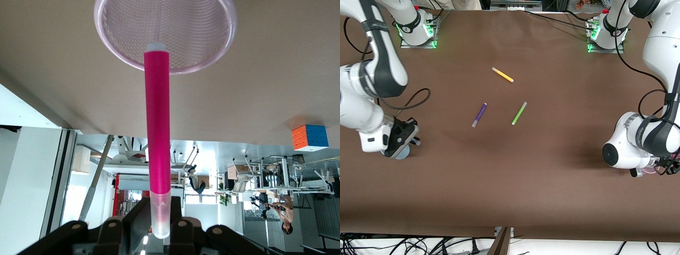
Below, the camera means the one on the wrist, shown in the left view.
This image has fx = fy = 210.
Tell me how long the pink marker located at 158,122 is, end to end.
[A] 8.0 centimeters
[B] 13.3 centimeters
[B]

Set the gripper width for the pink marker located at 158,122: how wide is it?
1.4 centimeters

I need the actual distance from the colored cube located at 309,138 to the pink marker located at 158,122, not the on-screen one.
[A] 55.7 centimeters
[B] 27.2 centimeters
[A]

Where along the depth axis is the pink cup located at 212,48, counting from the camera?
[A] 5.3 centimeters
[B] 15.2 centimeters
[C] 10.7 centimeters
[D] 7.6 centimeters
[B]

In this picture, how far from the camera is the pink marker located at 158,122?
[A] 7.3 centimeters
[B] 12.7 centimeters
[C] 4.2 centimeters
[B]

